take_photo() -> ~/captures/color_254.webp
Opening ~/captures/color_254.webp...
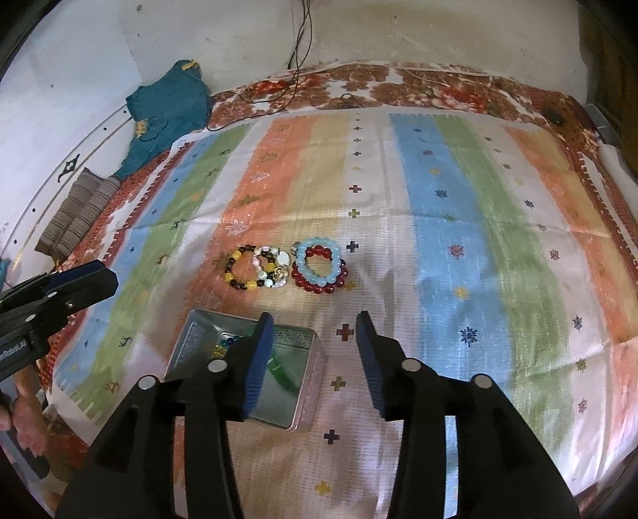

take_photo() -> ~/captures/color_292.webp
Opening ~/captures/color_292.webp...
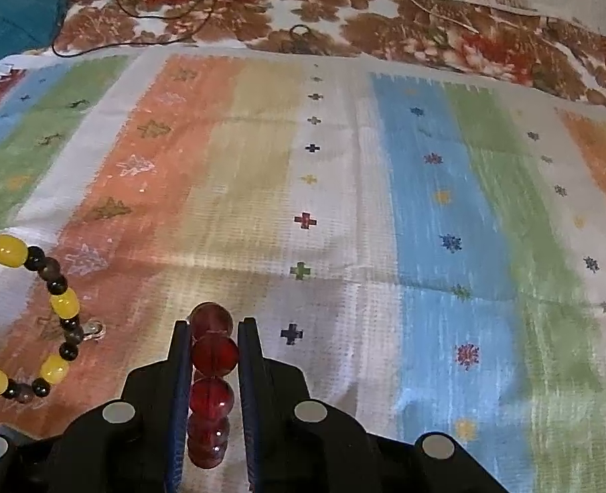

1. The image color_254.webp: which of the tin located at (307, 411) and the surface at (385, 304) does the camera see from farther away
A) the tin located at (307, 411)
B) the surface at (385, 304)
B)
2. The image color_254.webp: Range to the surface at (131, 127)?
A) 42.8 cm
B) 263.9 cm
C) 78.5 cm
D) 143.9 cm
C)
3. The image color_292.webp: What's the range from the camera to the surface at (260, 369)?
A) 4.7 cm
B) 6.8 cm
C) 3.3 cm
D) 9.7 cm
D)
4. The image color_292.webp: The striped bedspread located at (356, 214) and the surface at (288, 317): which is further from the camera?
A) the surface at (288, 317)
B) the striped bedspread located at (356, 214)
B)
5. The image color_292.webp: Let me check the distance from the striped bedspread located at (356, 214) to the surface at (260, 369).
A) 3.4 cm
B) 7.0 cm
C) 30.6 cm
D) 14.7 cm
C)
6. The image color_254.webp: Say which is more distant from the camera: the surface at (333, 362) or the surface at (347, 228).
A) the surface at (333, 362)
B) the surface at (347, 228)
B)
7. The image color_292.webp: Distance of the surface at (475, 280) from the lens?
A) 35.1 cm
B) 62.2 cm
A)
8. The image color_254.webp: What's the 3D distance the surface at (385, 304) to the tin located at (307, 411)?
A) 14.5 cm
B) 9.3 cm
A)
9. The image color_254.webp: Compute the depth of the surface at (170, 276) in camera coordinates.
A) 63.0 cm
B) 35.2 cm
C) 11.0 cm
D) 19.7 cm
B)
